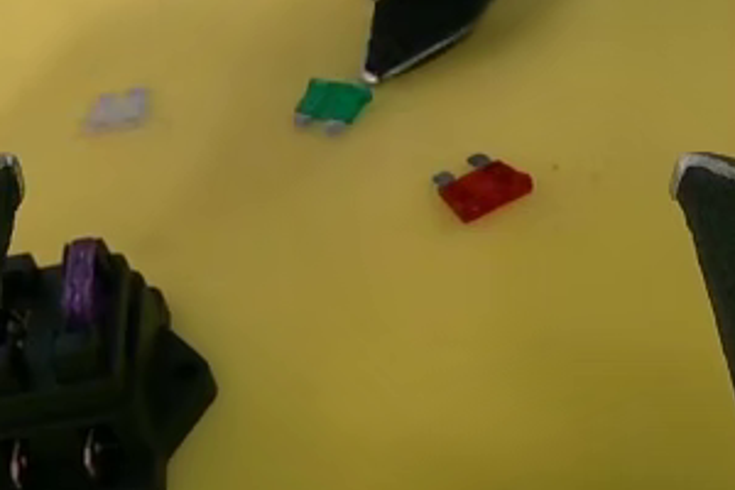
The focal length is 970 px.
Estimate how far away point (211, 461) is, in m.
0.175
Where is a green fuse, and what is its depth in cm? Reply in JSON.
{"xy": [331, 101], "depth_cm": 25.8}
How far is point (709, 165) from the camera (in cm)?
9.4
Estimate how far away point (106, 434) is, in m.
0.173
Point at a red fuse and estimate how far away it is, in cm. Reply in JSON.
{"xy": [493, 184], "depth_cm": 21.7}
